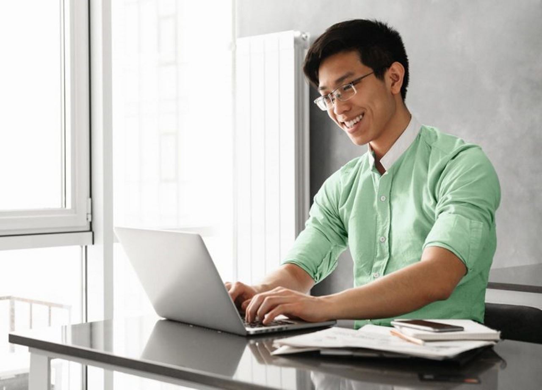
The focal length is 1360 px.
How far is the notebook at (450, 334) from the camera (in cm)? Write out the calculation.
Edge pixels: (398, 330), (497, 330)
Real size across the line of sight ≈ 17.5 cm
Size in pixels = 497 - 398 = 99 px
Distance from the camera = focal length · real size / size in pixels = 1360 · 17.5 / 99 = 240.4 cm
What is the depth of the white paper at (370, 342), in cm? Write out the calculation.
Edge pixels: (296, 335), (487, 346)
Real size across the line of sight ≈ 33.6 cm
Size in pixels = √((487 - 296)² + (346 - 335)²) = 191 px
Distance from the camera = focal length · real size / size in pixels = 1360 · 33.6 / 191 = 239.2 cm
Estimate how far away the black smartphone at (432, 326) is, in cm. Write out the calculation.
Edge pixels: (392, 321), (463, 330)
Real size across the line of sight ≈ 12.8 cm
Size in pixels = √((463 - 392)² + (330 - 321)²) = 72 px
Distance from the camera = focal length · real size / size in pixels = 1360 · 12.8 / 72 = 241.8 cm
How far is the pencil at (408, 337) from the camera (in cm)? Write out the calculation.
Edge pixels: (389, 331), (423, 344)
Real size across the line of sight ≈ 6.3 cm
Size in pixels = √((423 - 389)² + (344 - 331)²) = 36 px
Distance from the camera = focal length · real size / size in pixels = 1360 · 6.3 / 36 = 238.0 cm
